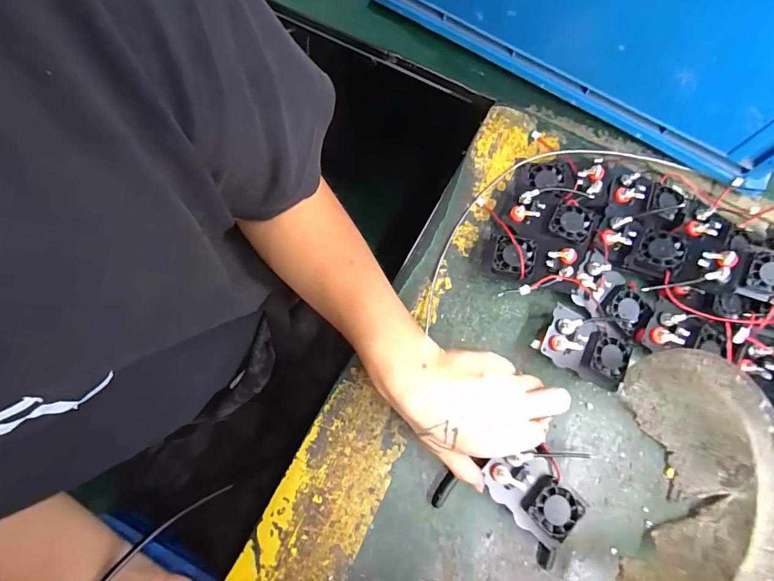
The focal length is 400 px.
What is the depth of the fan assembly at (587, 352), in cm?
40.0
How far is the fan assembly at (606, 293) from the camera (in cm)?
41.2
